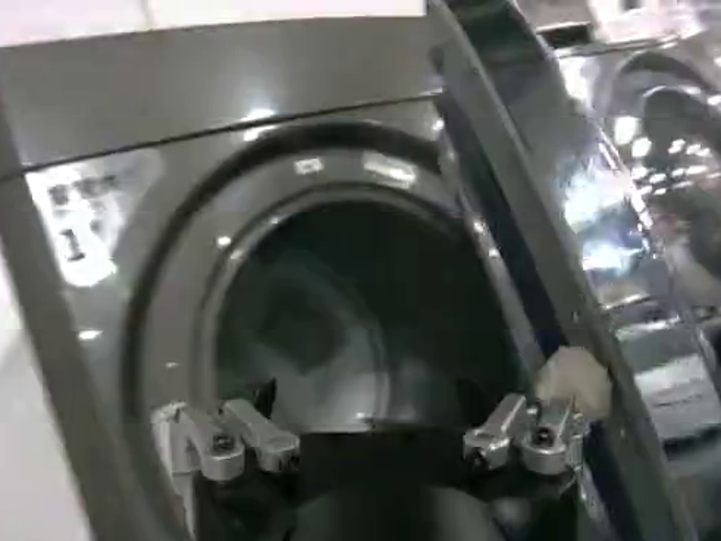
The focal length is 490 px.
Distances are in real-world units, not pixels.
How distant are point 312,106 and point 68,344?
0.366 meters

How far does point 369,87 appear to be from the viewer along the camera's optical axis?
632mm

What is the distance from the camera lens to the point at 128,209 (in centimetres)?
45.6

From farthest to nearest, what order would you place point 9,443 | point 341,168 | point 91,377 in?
point 9,443
point 341,168
point 91,377

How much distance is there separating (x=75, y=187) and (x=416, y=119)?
0.420 m

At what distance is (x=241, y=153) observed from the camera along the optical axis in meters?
0.523

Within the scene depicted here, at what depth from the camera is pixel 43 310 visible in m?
0.433

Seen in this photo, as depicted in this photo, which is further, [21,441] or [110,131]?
[21,441]

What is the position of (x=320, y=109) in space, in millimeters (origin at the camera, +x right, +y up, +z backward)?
(-48, 194, -582)

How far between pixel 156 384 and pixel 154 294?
0.085 m

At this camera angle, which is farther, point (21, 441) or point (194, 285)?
point (21, 441)

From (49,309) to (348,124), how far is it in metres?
0.383

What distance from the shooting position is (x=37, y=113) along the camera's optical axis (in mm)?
437

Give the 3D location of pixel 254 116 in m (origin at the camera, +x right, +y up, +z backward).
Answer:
(-0.118, 0.171, -0.536)

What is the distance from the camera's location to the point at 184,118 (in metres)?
0.497

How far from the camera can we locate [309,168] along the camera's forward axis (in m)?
0.578

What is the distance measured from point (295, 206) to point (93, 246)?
21.7 centimetres

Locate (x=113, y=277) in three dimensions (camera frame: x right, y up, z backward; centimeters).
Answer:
(-22.9, -0.6, -44.0)

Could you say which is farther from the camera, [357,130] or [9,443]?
[9,443]

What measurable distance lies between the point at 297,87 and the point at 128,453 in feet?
1.414

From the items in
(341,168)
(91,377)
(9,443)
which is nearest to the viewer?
(91,377)

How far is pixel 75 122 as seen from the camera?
44.9 cm

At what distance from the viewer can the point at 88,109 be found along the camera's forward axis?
457 mm
